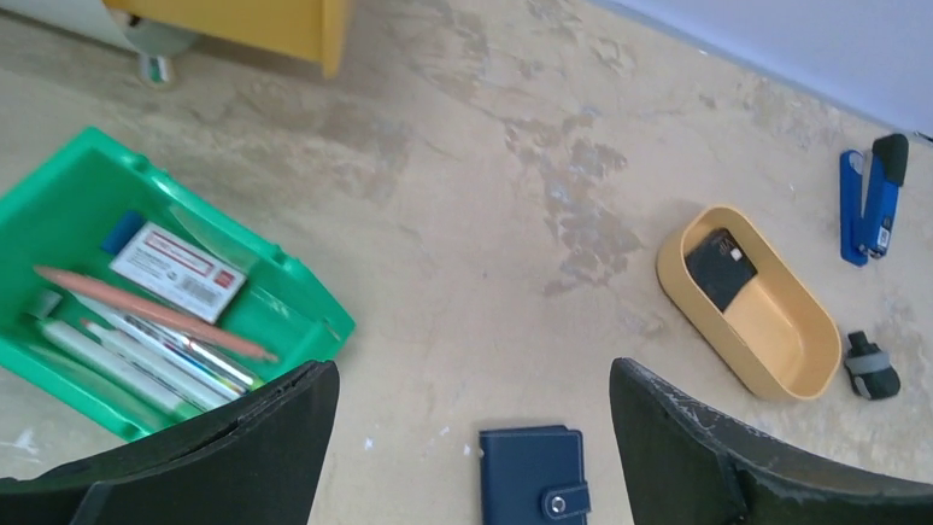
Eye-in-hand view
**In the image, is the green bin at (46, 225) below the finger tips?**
no

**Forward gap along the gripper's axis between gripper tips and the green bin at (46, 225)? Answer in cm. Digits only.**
13.2

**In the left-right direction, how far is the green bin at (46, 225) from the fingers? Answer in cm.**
24.1 to the left

